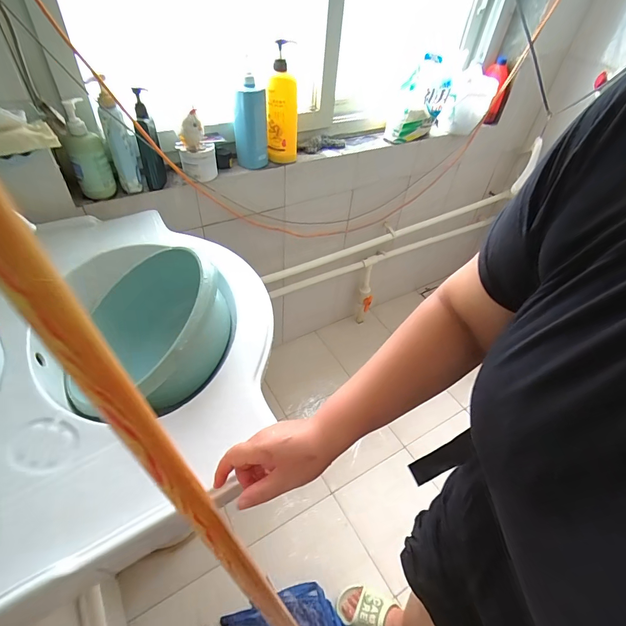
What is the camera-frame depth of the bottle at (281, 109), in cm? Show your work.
Edges: (281, 38), (281, 164)
Actual span across the line of sight ≈ 31.3 cm
Apparent span = 164 - 38 = 126 px
Focal length ≈ 370 px
Distance = focal length · actual span / apparent span = 370 · 31.3 / 126 = 91.9 cm
